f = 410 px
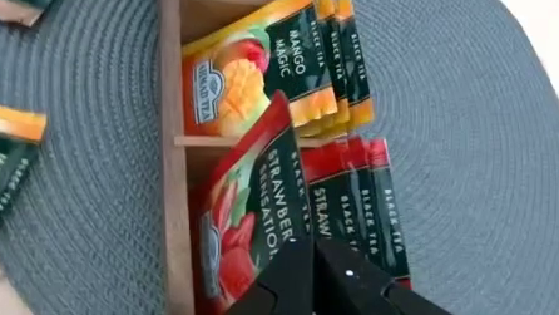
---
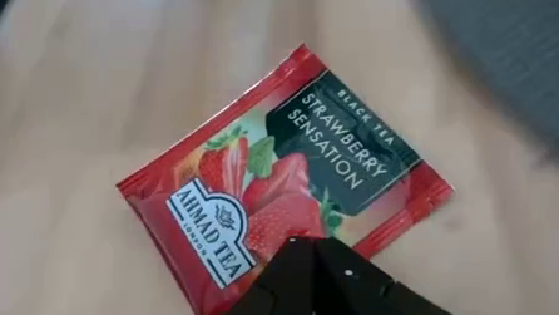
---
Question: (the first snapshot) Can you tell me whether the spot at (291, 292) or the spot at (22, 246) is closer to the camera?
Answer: the spot at (291, 292)

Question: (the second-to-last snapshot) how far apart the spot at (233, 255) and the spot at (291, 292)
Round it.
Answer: around 3 inches

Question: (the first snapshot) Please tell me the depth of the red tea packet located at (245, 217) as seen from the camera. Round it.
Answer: around 5 inches

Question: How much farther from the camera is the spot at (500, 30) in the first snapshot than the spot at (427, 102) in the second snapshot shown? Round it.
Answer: 7 inches

